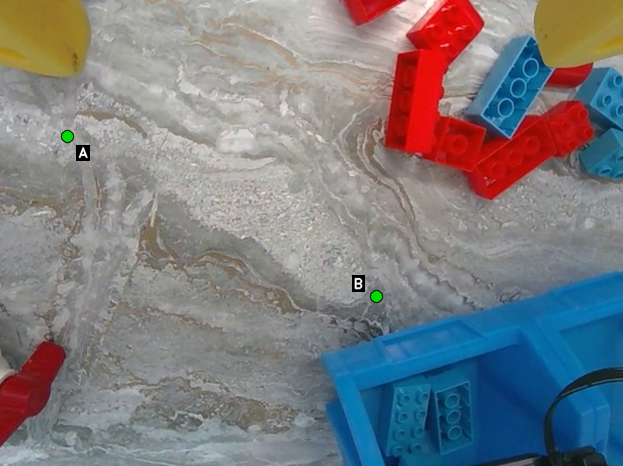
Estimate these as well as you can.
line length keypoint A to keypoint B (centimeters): 23.6
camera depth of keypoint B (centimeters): 35.4
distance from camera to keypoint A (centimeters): 26.9
